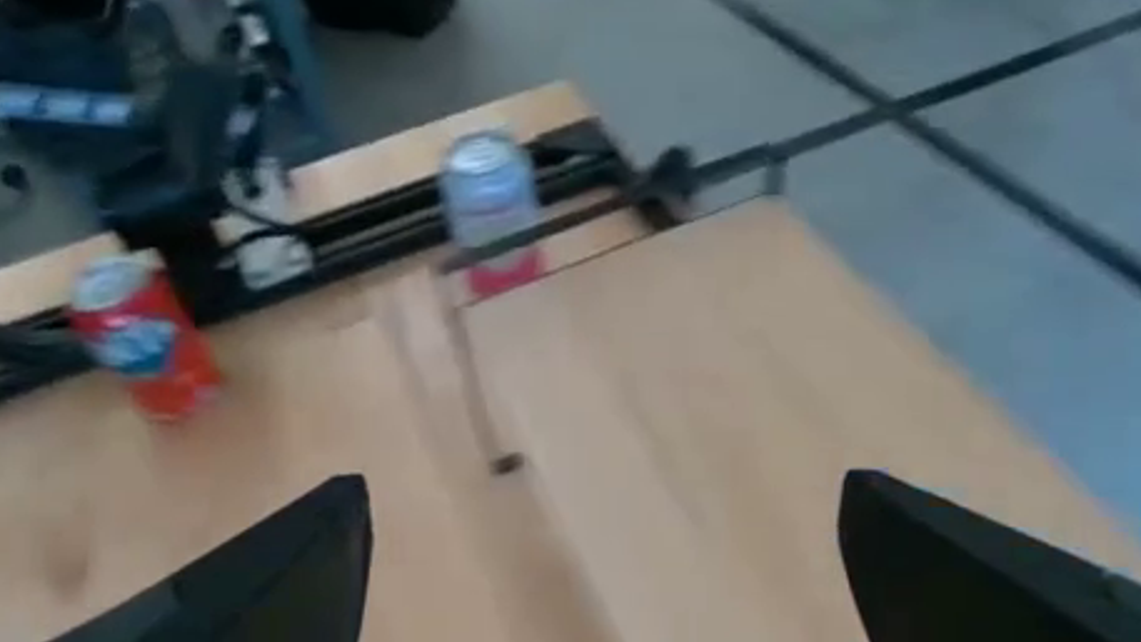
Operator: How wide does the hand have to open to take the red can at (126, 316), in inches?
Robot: around 2.5 inches
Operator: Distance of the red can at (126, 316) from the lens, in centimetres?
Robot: around 53.8 centimetres
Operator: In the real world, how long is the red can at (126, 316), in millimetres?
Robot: around 123 millimetres
